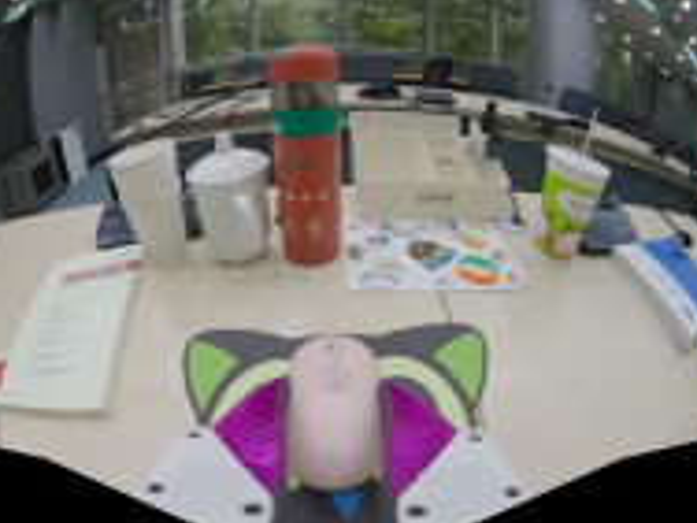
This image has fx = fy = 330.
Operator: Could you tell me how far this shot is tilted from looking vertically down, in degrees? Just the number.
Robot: 53
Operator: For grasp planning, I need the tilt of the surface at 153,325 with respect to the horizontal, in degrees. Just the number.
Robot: 0
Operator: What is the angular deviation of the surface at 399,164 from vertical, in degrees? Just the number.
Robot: 51
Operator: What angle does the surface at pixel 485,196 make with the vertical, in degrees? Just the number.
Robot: 6
